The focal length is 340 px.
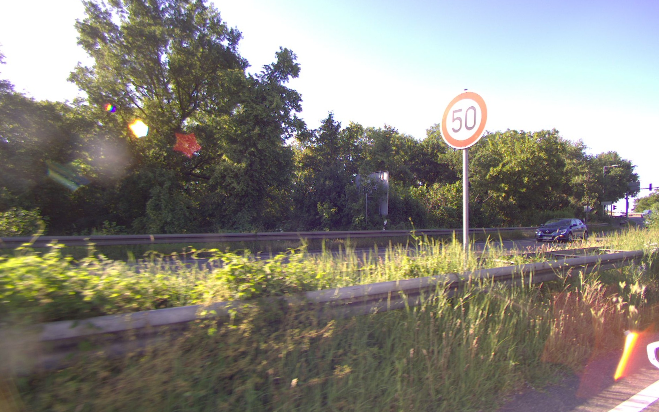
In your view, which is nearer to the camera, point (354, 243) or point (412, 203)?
point (354, 243)

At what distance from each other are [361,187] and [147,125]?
15643mm

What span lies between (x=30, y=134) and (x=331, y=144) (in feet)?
99.0

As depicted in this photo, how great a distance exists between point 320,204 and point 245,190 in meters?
4.83

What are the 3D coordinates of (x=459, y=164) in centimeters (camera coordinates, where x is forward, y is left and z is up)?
(5161, -1952, 600)

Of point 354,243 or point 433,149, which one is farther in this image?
point 433,149

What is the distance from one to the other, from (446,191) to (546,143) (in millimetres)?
10034

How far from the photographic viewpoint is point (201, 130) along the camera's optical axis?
22.8 meters

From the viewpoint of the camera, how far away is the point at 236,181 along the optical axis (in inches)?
793

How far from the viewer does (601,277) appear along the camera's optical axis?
5444 mm

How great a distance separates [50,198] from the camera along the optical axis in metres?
23.2

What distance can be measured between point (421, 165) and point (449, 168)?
20.2 feet

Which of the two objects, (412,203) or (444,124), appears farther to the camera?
(412,203)

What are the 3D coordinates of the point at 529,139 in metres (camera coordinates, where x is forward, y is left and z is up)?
(28.80, -16.81, 5.36)

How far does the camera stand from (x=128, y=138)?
2359 centimetres

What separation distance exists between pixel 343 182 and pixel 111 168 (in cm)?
1262

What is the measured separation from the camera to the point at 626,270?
5767 mm

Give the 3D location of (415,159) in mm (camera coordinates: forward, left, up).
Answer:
(60127, -15006, 7855)

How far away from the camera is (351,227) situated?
690 inches

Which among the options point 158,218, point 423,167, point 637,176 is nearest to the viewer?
point 158,218

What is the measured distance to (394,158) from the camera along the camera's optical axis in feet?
158

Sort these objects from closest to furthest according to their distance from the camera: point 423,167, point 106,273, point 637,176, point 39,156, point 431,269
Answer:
1. point 431,269
2. point 106,273
3. point 39,156
4. point 423,167
5. point 637,176

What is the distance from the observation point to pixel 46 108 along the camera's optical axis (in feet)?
74.6
